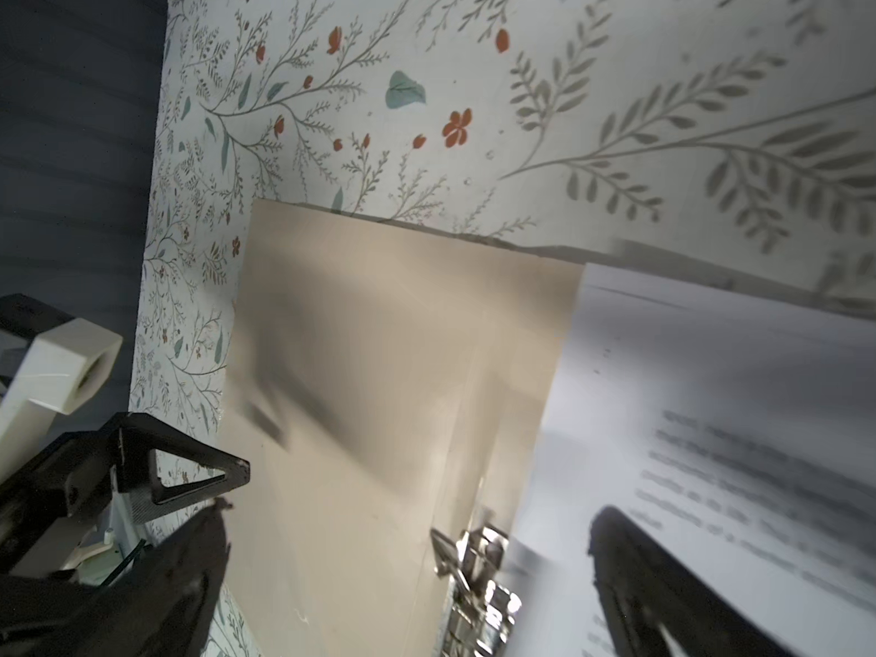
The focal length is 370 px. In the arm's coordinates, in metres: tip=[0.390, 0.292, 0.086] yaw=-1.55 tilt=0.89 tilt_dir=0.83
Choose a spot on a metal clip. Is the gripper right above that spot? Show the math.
Metal clip: at (483, 605)
Where the gripper would land: (526, 465)
Gap right in the image: about -0.021 m
Gap up in the image: about -0.058 m
Image right, in the arm's axes = (cos(yaw), sin(yaw)) = (cos(-1.55), sin(-1.55)) = (0.021, -1.000)
Image up, in the arm's axes = (-sin(yaw), cos(yaw)) = (1.000, 0.021)
Move = gap right * image right + gap up * image up = -0.021 * (0.021, -1.000) + (-0.058) * (1.000, 0.021) = (-0.058, 0.020) m
Goal = tip + move = (0.390, 0.292) + (-0.058, 0.020) = (0.332, 0.312) m
Length of the move = sqrt((-0.058)^2 + 0.020^2) = 0.061 m
Lined up (within 0.02 m)? 0.061 >= 0.02, so no
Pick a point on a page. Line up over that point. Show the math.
Page: at (760, 424)
Where the gripper would land: (526, 465)
Gap right in the image: about 0.069 m
Gap up in the image: about 0.022 m
Image right, in the arm's axes = (cos(yaw), sin(yaw)) = (cos(-1.55), sin(-1.55)) = (0.021, -1.000)
Image up, in the arm's axes = (-sin(yaw), cos(yaw)) = (1.000, 0.021)
Move = gap right * image right + gap up * image up = 0.069 * (0.021, -1.000) + 0.022 * (1.000, 0.021) = (0.023, -0.069) m
Goal = tip + move = (0.390, 0.292) + (0.023, -0.069) = (0.413, 0.223) m
Length of the move = sqrt(0.023^2 + (-0.069)^2) = 0.073 m
Lined up before moving (within 0.02 m)? 0.073 >= 0.02, so no
